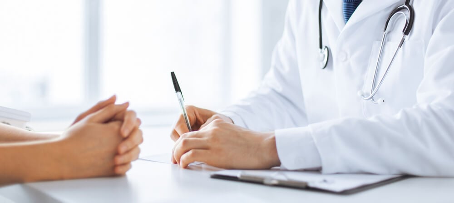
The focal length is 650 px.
Q1. How far off is the clipboard from whoever took this picture?
A1. 921mm

Q2. camera to the clipboard clip distance pls
A2. 901mm

Q3. How far away from the viewer does the surface at (x=352, y=101) sit?
A3. 1287mm

Q4. I'm wondering how far the clipboard clip located at (x=271, y=180) is from the clipboard located at (x=309, y=180).
A4. 59mm

